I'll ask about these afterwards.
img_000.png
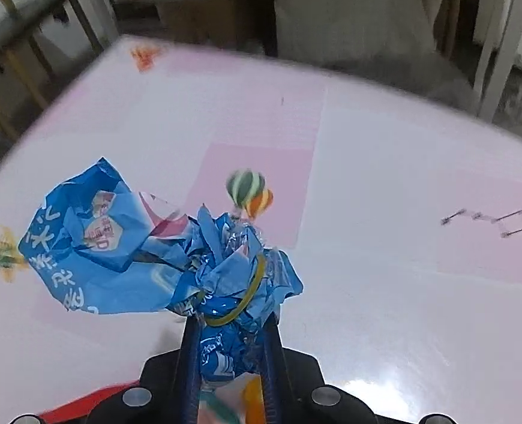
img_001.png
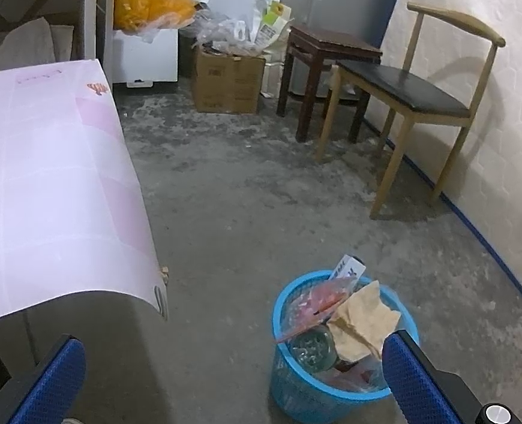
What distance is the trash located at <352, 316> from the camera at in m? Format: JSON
{"value_m": 0.493}
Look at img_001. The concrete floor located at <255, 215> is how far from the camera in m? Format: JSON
{"value_m": 1.061}
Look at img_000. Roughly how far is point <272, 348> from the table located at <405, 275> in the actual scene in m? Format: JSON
{"value_m": 0.183}
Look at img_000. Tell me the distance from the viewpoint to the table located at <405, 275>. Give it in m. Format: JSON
{"value_m": 0.244}
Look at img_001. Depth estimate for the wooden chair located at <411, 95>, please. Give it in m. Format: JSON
{"value_m": 0.994}
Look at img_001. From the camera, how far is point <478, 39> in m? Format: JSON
{"value_m": 1.092}
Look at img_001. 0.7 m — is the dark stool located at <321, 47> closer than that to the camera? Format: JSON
{"value": false}
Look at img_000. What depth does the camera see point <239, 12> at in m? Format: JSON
{"value_m": 0.916}
